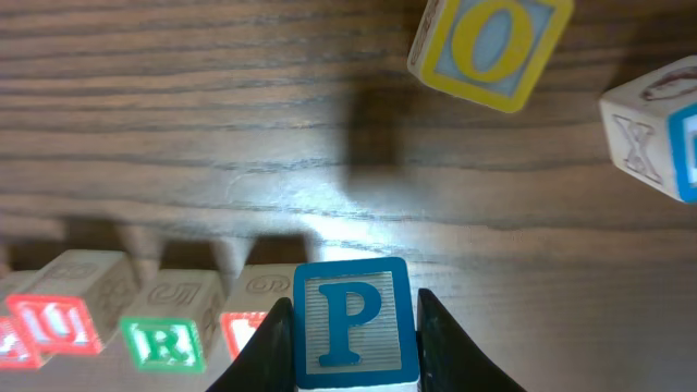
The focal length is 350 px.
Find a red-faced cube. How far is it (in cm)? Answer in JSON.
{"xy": [71, 301], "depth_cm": 13.4}
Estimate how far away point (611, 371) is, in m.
0.177
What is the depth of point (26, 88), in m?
0.130
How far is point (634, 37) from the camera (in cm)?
11.3
